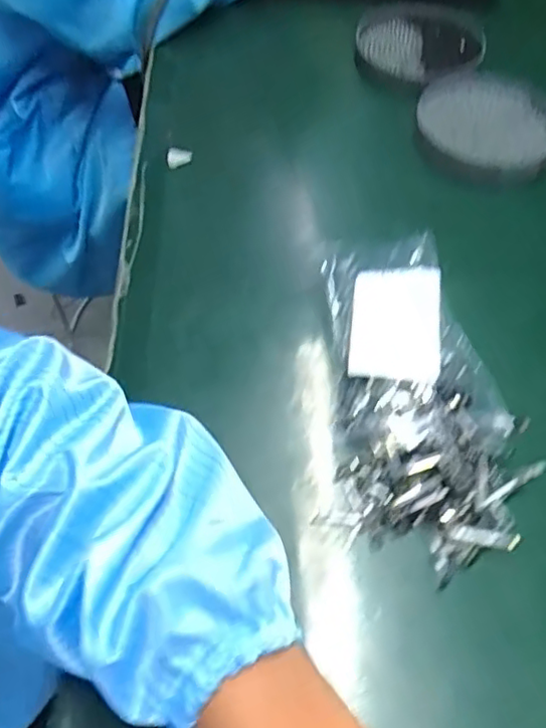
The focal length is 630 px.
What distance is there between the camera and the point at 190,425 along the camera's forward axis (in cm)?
30.9

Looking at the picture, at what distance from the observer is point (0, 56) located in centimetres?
65.6

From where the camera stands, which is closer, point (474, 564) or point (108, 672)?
point (108, 672)

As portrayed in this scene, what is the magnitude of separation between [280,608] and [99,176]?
1.995 ft

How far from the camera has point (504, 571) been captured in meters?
0.315

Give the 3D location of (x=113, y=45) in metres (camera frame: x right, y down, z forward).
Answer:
(-0.154, -0.307, 0.604)

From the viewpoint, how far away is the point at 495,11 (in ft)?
2.001

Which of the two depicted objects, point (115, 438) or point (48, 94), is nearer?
point (115, 438)

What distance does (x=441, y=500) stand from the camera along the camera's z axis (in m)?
0.325

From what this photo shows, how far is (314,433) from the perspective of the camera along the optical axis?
0.351 m

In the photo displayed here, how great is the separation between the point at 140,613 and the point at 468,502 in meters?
0.176

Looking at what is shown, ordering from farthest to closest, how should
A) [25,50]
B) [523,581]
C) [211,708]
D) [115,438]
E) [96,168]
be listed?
[96,168], [25,50], [523,581], [115,438], [211,708]

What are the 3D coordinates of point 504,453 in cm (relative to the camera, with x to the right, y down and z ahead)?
(12.5, 4.9, 34.1)

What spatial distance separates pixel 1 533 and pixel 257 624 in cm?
11.3

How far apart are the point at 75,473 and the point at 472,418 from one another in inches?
8.21

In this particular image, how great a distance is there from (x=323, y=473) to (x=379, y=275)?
126mm

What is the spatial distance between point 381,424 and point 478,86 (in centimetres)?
34.6

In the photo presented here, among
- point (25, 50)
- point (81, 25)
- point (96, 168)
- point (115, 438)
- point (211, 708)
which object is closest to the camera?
point (211, 708)

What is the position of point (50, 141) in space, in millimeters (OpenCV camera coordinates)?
(-254, -255, 724)

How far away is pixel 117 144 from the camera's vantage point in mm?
743

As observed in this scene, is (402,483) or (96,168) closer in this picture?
(402,483)

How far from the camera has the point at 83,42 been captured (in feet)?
1.944

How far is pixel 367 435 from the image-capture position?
345 mm
